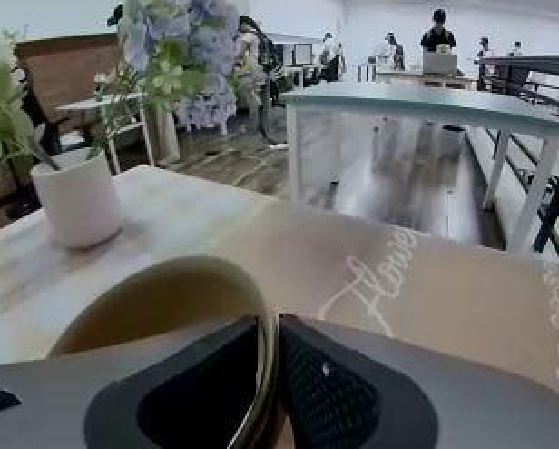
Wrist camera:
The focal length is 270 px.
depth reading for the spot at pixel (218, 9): 17.8 cm
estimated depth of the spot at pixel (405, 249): 24.7 cm
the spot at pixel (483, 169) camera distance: 192.1 cm
